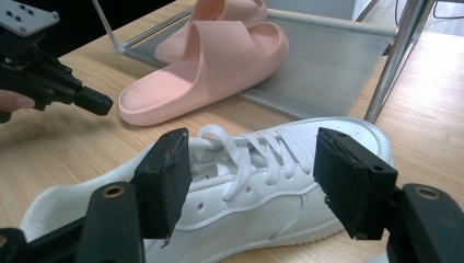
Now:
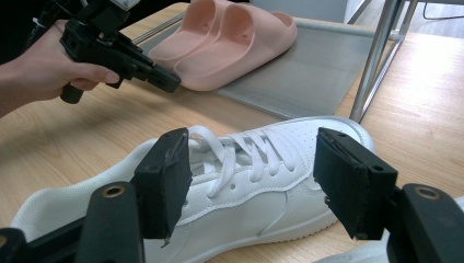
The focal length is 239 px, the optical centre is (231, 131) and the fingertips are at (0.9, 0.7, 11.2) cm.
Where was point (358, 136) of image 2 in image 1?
[375, 139]
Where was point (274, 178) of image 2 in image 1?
[289, 181]
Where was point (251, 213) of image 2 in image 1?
[265, 216]
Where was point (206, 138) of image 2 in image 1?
[220, 138]
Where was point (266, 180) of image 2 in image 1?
[282, 183]
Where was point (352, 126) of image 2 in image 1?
[369, 128]
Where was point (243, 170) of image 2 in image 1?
[259, 172]
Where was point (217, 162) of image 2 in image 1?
[230, 163]
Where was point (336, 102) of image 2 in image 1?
[348, 102]
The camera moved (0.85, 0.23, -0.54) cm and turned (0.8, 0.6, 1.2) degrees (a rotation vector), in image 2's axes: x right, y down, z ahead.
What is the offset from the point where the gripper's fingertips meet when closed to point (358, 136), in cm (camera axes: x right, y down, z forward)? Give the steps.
In image 1: (375, 139)
Lens distortion: small
Corrected for the turn = (375, 139) rotated by (-0.8, -0.6, -1.2) degrees = (372, 139)
Parallax in x = 372 - 358 = 14 px
Pixels from centre = 372 - 231 = 141 px
Depth = (focal length × move right - pixels from centre × move ahead) / parallax = (239 × 0.85 - 141 × (-0.54)) / 14 = (203.15 - (-76.14)) / 14 = 279.29 / 14 = 19.9 cm
Right of the camera ≈ 10.7 cm
Down from the camera ≈ 0.5 cm
Offset = (right, down, depth) - fingertips = (10.7, 0.5, 19.9) - (0.9, 0.7, 11.2) = (9.8, -0.2, 8.7) cm
If I closed now, would that point be between the fingertips? no
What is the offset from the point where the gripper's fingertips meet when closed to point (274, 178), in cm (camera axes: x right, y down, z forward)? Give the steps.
In image 1: (289, 181)
Lens distortion: small
Corrected for the turn = (289, 181) rotated by (-0.8, -0.6, -1.2) degrees = (288, 183)
Parallax in x = 288 - 274 = 14 px
Pixels from centre = 288 - 231 = 57 px
Depth = (focal length × move right - pixels from centre × move ahead) / parallax = (239 × 0.85 - 57 × (-0.54)) / 14 = (203.15 - (-30.78)) / 14 = 233.93 / 14 = 16.7 cm
Right of the camera = (x - centre x) × depth / focal length = (274 - 231) × 16.7 / 239 = 3.0 cm
Down from the camera = (y - centre y) × depth / focal length = (178 - 131) × 16.7 / 239 = 3.3 cm
Offset = (right, down, depth) - fingertips = (3.0, 3.3, 16.7) - (0.9, 0.7, 11.2) = (2.1, 2.6, 5.5) cm
If I closed now, would that point be between the fingertips? no
